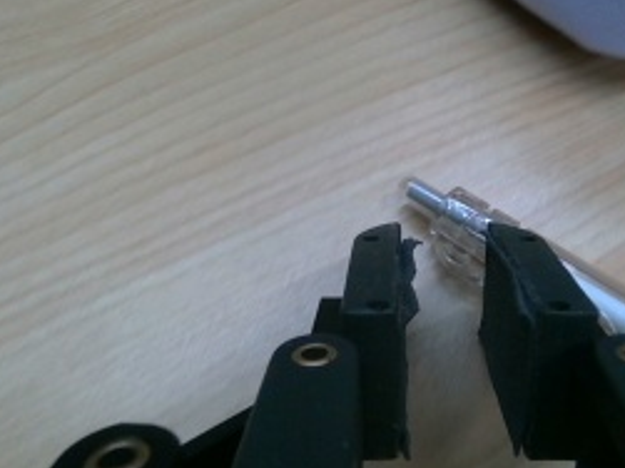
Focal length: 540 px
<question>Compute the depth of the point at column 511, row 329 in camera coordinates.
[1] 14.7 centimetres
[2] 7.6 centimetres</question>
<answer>2</answer>
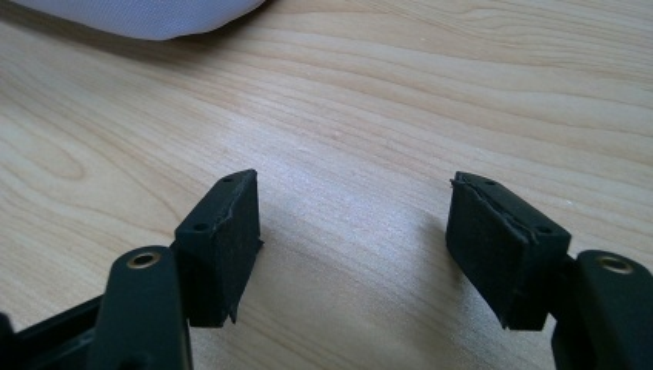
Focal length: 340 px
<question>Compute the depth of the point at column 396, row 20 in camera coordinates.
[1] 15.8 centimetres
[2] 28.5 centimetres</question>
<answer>1</answer>
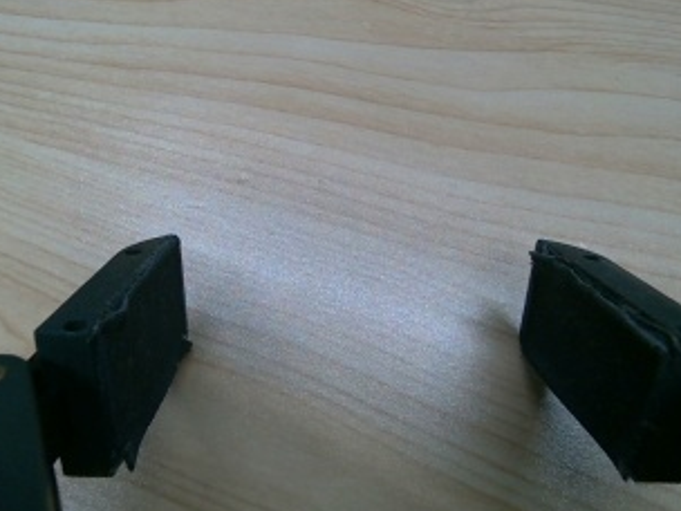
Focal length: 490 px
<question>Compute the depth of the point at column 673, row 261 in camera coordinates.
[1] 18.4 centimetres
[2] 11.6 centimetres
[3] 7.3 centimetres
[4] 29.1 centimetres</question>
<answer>2</answer>
